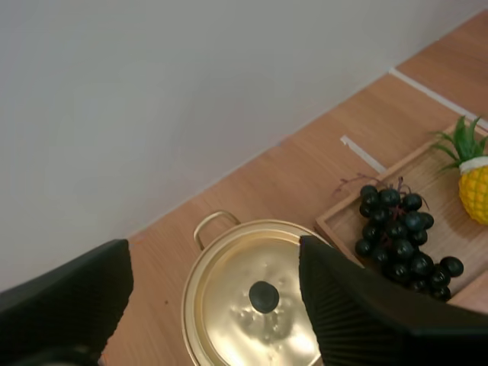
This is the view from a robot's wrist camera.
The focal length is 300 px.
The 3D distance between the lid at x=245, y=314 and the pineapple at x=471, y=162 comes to 12.2in.
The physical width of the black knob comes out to 1.1in.
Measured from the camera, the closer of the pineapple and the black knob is the black knob.
